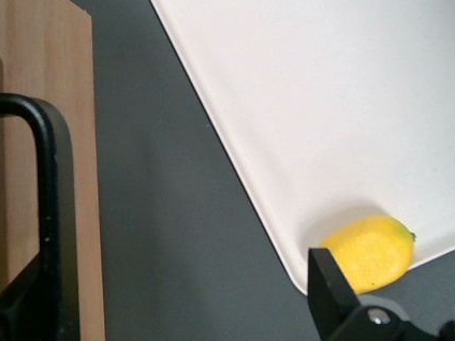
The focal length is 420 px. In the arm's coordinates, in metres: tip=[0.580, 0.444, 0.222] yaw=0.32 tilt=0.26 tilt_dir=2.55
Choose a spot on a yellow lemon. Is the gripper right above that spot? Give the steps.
Yellow lemon: at (370, 250)
Where the gripper would land: (239, 188)
Gap right in the picture ≈ 0.107 m
Gap up in the picture ≈ -0.044 m
Picture right, in the arm's axes = (cos(yaw), sin(yaw)) = (cos(0.32), sin(0.32)) = (0.949, 0.315)
Picture up, in the arm's axes = (-sin(yaw), cos(yaw)) = (-0.315, 0.949)
Move = gap right × picture right + gap up × picture up = 0.107 × (0.949, 0.315) + (-0.044) × (-0.315, 0.949) = (0.115, -0.008) m
Goal = tip + move = (0.580, 0.444) + (0.115, -0.008) = (0.695, 0.436) m
Distance to move = √(0.115² + (-0.008)²) = 0.115 m
Lined up (within 0.02 m)? 0.115 ≥ 0.02, so no
